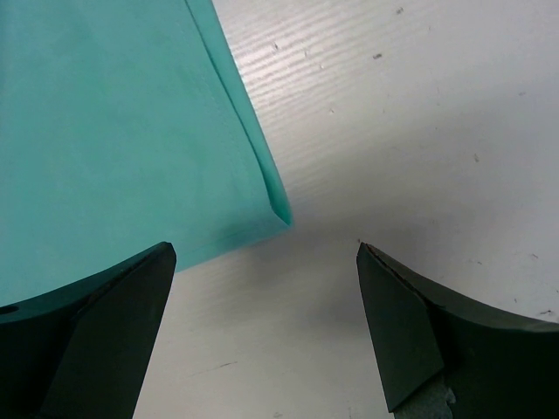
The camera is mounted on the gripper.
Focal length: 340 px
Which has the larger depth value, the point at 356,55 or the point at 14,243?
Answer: point at 14,243
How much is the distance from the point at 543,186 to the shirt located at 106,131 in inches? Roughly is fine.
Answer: 9
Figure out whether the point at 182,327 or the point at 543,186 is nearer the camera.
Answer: point at 543,186
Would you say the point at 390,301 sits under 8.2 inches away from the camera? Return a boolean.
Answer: true
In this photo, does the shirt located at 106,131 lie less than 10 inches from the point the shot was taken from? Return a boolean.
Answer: true
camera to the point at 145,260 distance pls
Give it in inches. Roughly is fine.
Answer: 5
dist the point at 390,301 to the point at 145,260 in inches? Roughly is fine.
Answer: 3
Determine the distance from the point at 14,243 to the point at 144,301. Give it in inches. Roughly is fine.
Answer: 6
